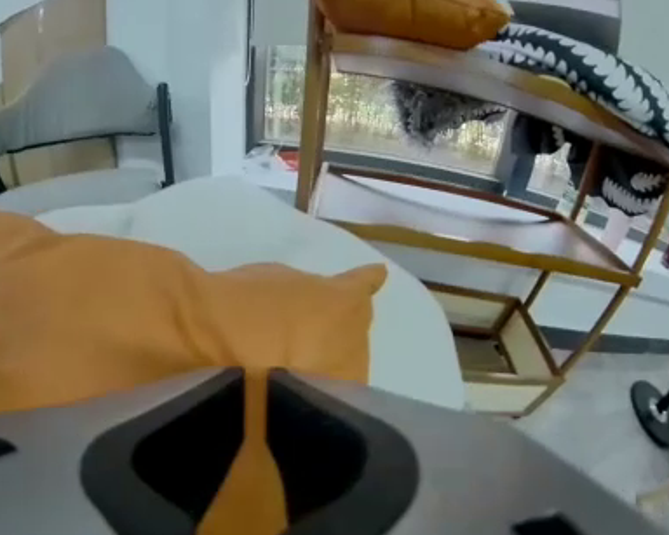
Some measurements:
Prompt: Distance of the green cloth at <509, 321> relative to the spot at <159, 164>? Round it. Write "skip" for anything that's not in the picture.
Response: skip

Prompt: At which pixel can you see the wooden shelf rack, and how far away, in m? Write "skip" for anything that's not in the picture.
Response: <473, 248>, 0.36 m

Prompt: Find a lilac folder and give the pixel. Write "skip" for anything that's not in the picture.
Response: skip

